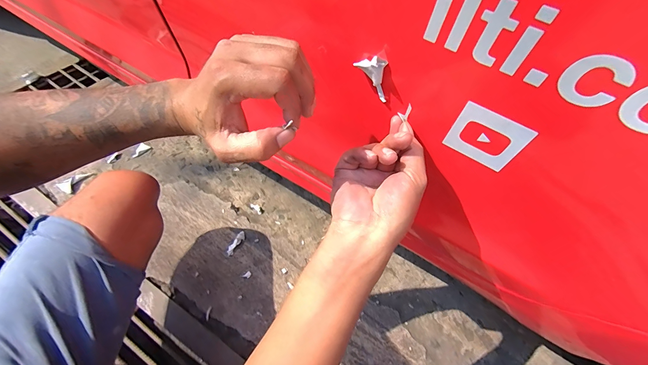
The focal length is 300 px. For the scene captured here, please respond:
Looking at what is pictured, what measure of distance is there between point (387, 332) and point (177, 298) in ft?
1.493

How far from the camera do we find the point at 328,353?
0.771ft

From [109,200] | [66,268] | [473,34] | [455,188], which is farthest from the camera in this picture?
[109,200]

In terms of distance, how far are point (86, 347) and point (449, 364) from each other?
62.1cm

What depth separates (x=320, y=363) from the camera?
233mm

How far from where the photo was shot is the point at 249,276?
66.3 cm

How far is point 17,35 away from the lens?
1044 mm

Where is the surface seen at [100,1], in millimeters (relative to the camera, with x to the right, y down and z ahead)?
(-945, -762, 1260)

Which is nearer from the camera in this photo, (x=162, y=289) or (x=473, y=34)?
(x=473, y=34)

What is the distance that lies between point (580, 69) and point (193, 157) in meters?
0.826

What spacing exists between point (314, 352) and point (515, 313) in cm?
35.6

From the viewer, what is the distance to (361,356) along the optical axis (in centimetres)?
59.6

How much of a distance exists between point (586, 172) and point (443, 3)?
6.53 inches

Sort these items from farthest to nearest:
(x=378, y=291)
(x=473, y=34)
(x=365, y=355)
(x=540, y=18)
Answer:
(x=378, y=291)
(x=365, y=355)
(x=473, y=34)
(x=540, y=18)

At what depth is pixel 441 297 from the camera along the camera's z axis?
26.61 inches

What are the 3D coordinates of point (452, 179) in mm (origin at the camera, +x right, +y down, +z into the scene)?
(132, -3, 306)

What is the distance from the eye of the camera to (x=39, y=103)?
0.771 feet

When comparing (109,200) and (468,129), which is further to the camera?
(109,200)

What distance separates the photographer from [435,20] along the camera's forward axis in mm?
201

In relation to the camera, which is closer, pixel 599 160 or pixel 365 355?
pixel 599 160

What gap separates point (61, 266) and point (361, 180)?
413 mm

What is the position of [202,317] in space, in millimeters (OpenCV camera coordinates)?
(-256, 286, 632)

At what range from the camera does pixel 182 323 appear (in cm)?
62.6
